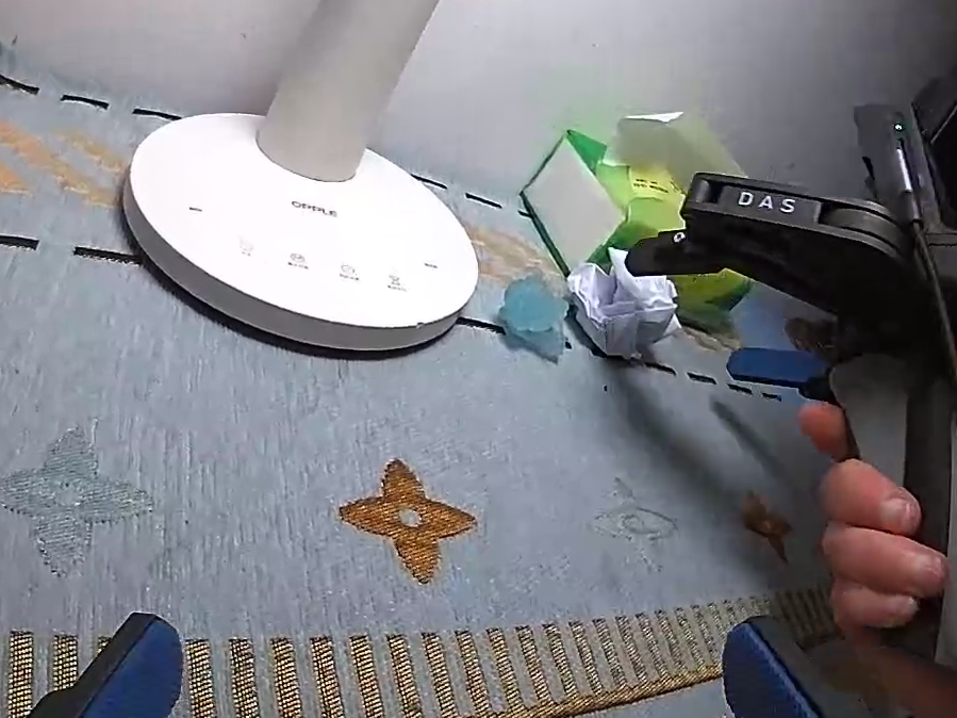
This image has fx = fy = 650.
Estimate the distance from the camera to the small pale-blue scrap near 537,317. Report lengths in m.
roughly 0.284 m

Planning a pinch grasp on the small pale-blue scrap near 537,317: how wide is it in m?
roughly 0.032 m

Looking at this photo, what's the depth of the patterned mat near 242,467 in m?
roughly 0.179 m

